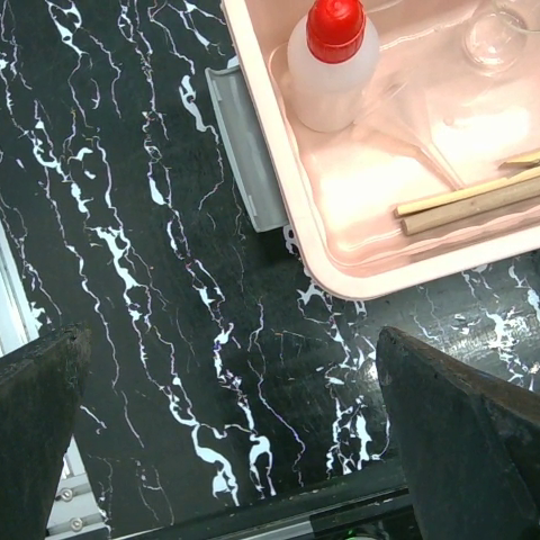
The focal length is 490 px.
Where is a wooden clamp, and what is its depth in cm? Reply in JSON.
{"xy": [513, 180], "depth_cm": 37.9}
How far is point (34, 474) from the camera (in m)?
0.109
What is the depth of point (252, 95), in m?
0.274
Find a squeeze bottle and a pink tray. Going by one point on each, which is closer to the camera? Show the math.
Squeeze bottle: at (330, 61), depth: about 29.3 cm
Pink tray: at (491, 245), depth: about 25.4 cm
Depths: 25.4 < 29.3
Closer: pink tray
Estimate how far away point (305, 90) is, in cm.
32.7
